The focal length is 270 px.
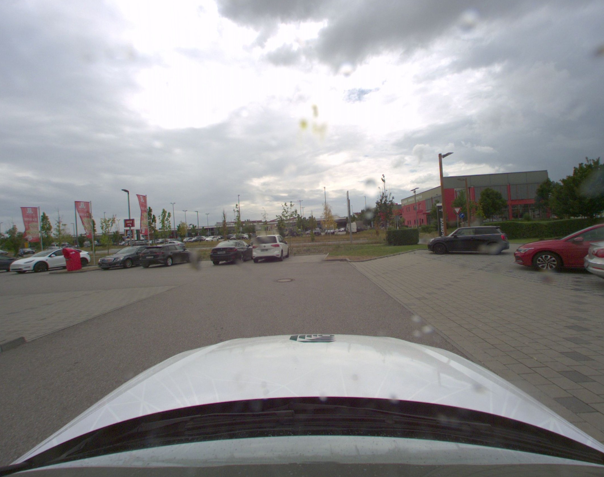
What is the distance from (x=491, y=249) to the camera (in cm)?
1323

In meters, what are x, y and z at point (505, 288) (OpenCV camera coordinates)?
(4.79, 1.17, 6.34)

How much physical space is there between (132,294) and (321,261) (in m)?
9.15

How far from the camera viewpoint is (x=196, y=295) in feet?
23.7

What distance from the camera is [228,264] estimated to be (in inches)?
668

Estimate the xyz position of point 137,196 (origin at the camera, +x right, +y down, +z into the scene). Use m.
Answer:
(-16.16, -4.15, 27.27)

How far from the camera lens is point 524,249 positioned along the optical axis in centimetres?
856

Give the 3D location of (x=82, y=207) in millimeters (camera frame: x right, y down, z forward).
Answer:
(-23432, -3295, 29804)

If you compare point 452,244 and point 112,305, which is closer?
point 112,305

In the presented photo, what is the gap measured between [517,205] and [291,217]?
2545 inches

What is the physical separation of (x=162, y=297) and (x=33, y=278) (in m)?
14.4

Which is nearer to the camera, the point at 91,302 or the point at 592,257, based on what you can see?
the point at 592,257

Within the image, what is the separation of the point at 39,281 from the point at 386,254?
58.3ft

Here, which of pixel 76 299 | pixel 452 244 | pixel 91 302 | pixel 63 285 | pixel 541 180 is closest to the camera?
pixel 91 302

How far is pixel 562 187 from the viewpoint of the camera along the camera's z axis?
2486 centimetres

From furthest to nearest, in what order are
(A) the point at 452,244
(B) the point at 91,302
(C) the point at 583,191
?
(C) the point at 583,191, (A) the point at 452,244, (B) the point at 91,302

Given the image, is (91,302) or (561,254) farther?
(561,254)

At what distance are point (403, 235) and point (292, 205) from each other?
33.2ft

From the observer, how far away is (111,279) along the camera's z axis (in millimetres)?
12333

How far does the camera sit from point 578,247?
7.59 meters

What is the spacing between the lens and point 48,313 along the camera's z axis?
6126 mm

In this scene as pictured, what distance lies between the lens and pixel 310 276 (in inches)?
382

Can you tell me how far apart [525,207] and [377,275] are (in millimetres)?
69142
